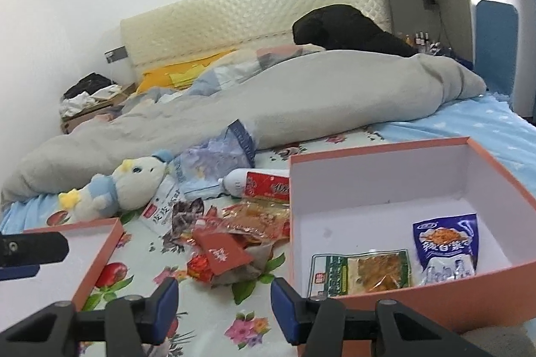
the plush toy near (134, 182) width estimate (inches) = 3.7
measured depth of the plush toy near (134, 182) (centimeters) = 65.6
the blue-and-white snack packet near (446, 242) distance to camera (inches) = 15.1
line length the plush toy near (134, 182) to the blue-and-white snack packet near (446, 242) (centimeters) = 59.4
